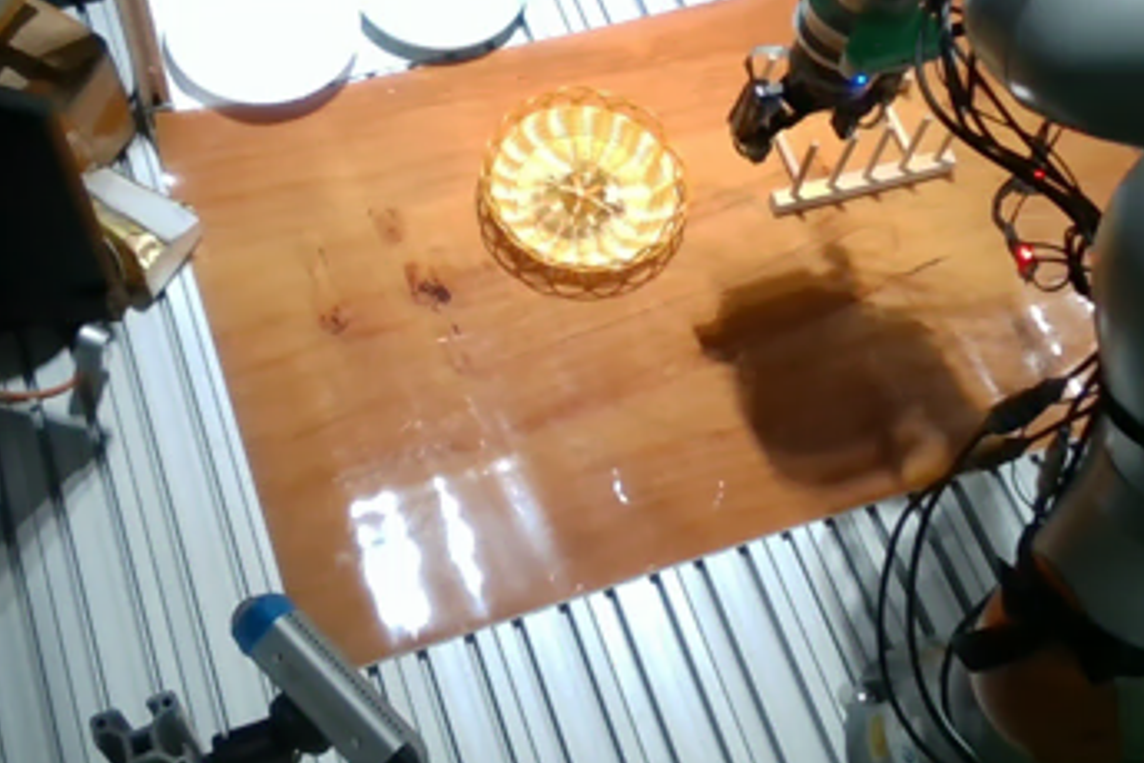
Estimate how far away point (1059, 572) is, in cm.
93.2
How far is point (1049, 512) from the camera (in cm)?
95.6
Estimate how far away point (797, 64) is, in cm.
122.1
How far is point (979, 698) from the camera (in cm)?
98.6
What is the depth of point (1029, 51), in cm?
85.4
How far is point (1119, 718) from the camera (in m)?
0.94
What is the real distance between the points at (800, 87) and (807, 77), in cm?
2.0
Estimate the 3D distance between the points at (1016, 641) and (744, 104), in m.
0.51
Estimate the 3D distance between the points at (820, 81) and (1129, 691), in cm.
52.7
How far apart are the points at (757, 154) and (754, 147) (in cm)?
1.2
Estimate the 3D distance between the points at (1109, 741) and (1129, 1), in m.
0.46
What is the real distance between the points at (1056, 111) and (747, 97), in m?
0.41
